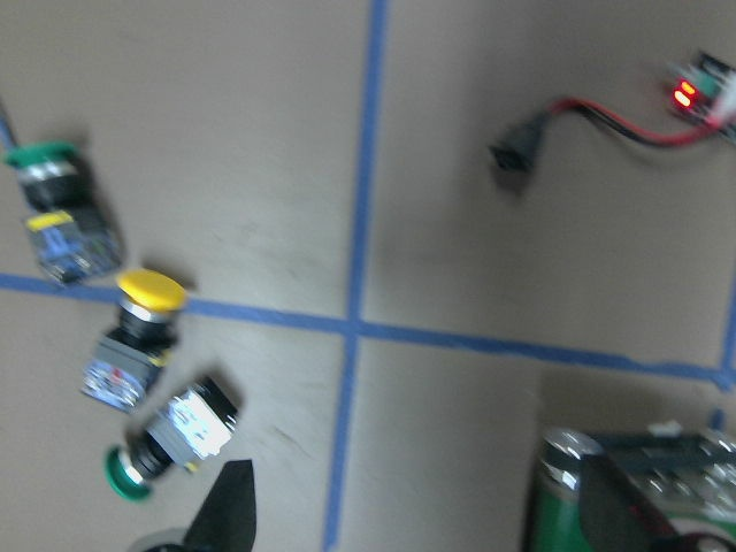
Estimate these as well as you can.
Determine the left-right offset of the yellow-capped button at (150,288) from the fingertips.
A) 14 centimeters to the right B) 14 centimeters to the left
B
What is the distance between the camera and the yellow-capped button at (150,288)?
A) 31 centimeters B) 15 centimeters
A
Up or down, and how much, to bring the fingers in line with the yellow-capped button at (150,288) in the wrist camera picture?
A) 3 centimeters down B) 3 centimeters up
B
